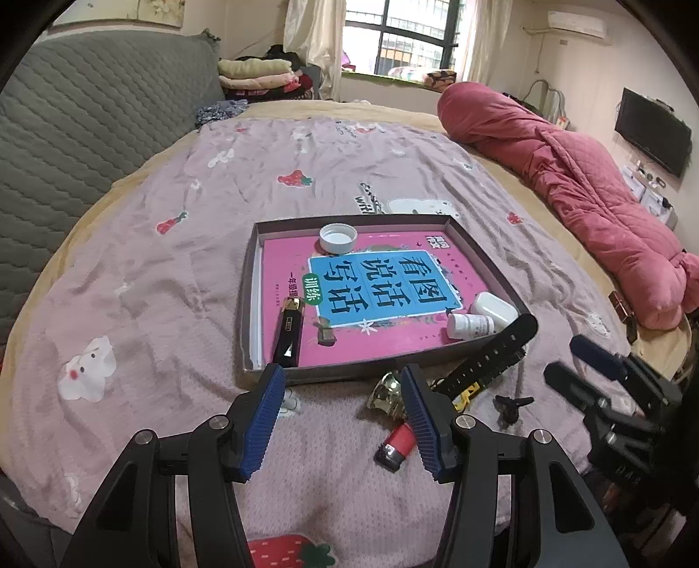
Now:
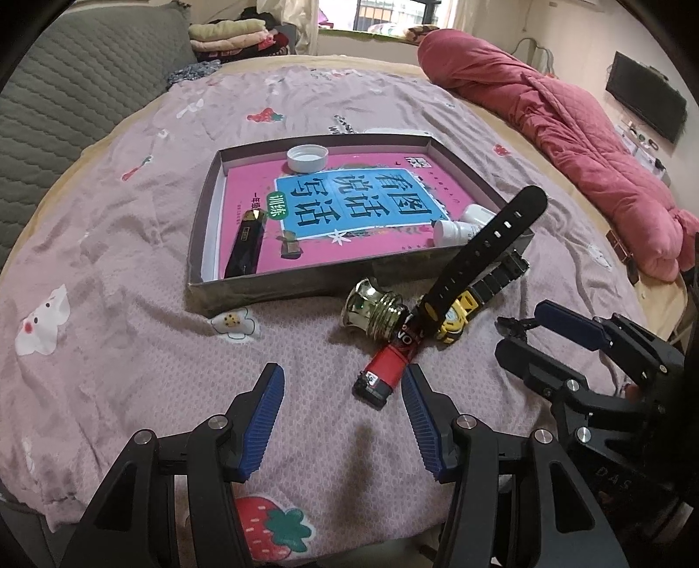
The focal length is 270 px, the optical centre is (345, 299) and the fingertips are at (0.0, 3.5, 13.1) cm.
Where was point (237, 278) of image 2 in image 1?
[285, 369]
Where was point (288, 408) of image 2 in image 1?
[324, 470]
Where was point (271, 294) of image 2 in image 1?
[311, 379]
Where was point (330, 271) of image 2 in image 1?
[361, 365]
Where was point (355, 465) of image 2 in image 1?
[374, 513]
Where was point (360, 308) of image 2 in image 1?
[384, 397]
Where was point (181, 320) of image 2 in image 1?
[232, 394]
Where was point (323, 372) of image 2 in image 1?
[352, 443]
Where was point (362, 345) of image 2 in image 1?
[383, 422]
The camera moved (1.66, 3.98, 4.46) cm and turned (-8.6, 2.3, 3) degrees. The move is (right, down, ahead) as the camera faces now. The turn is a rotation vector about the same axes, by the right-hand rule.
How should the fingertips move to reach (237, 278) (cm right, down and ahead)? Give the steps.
In image 1: (285, 369)
Lens distortion: too large to triangulate
Depth ≈ 16.1 cm
Right of the camera ≈ -6.8 cm
Down from the camera ≈ -1.3 cm
From the fingertips = (right, down, depth) − fingertips = (-6.8, -1.3, 16.1) − (0.0, 3.5, 13.1) = (-6.8, -4.8, 3.0) cm
Between the fingers? no
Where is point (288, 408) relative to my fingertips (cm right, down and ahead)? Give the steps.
In image 1: (324, 470)
Lens distortion: significant, but it mostly cancels in the depth
Corrected for the turn = (324, 470) rotated by (8.6, -2.3, -3) degrees = (322, 419)
Parallax in x = 322 − 288 = 34 px
Pixels from centre = 322 − 345 = -23 px
Depth = (focal length × move right − pixels from centre × move ahead) / parallax = (270 × 1.66 − (-23) × 4.46) / 34 = (448.2 − (-102.58)) / 34 = 550.78 / 34 = 16.2 cm
Right of the camera ≈ -3.7 cm
Down from the camera ≈ 7.0 cm
From the fingertips = (right, down, depth) − fingertips = (-3.7, 7.0, 16.2) − (0.0, 3.5, 13.1) = (-3.7, 3.5, 3.1) cm
Between the fingers? no
